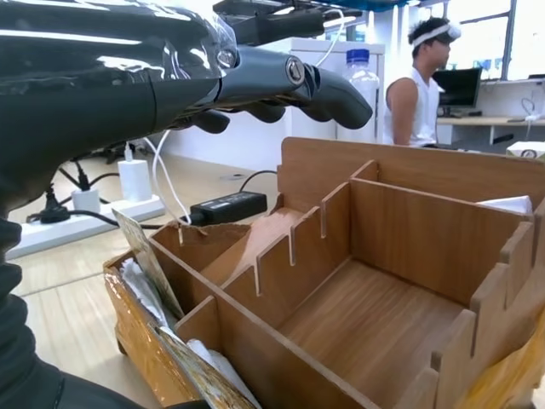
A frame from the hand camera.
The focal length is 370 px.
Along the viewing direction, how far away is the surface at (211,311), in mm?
roughly 172mm
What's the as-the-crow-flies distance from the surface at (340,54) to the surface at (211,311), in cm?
roughly 42.5cm
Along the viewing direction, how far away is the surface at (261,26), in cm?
roughly 49.7cm
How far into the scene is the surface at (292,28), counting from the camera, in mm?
roughly 521mm
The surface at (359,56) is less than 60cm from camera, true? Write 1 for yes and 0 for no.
1
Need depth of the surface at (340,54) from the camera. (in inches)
roughly 19.4in
